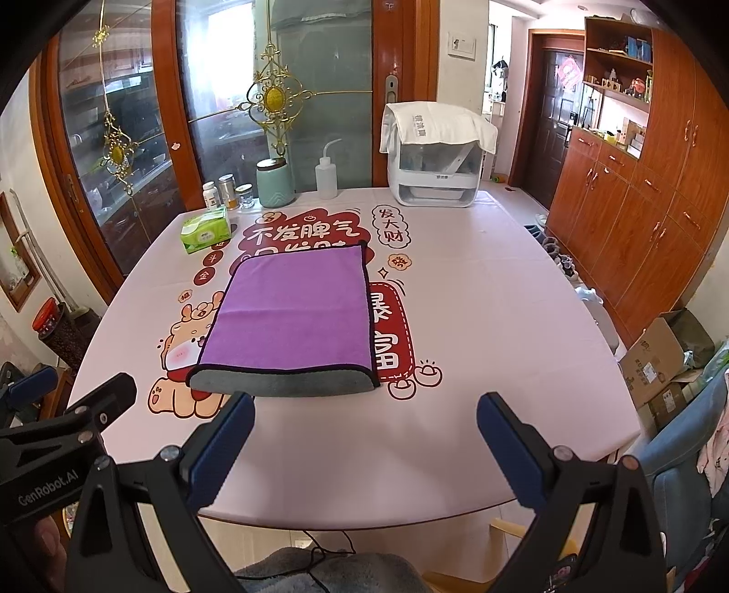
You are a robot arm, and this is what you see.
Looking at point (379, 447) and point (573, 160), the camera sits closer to point (379, 447).
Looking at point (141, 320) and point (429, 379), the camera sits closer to point (429, 379).
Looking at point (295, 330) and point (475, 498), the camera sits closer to point (475, 498).
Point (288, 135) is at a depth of 28.9 in.
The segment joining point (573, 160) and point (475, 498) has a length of 93.1 in.
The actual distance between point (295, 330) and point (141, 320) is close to 15.2 in.
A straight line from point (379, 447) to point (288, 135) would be 34.9 in long.
